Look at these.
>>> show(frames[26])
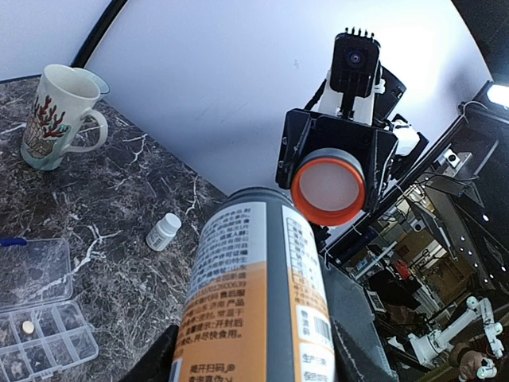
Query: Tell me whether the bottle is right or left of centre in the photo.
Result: left
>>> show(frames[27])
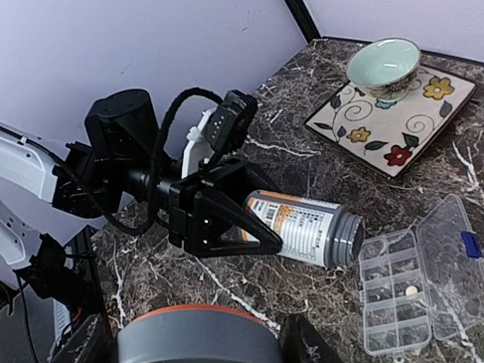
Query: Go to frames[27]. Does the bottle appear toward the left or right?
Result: right
